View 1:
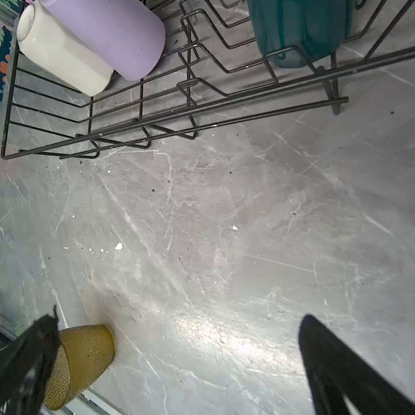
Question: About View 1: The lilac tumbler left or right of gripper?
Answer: left

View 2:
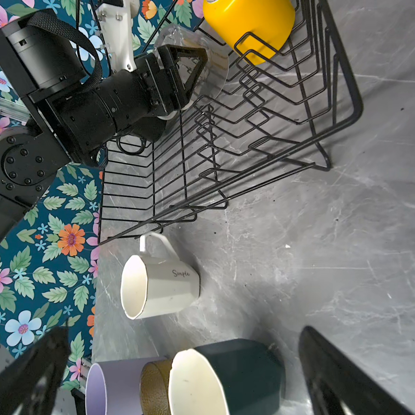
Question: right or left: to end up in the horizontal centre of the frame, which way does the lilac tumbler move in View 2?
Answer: right

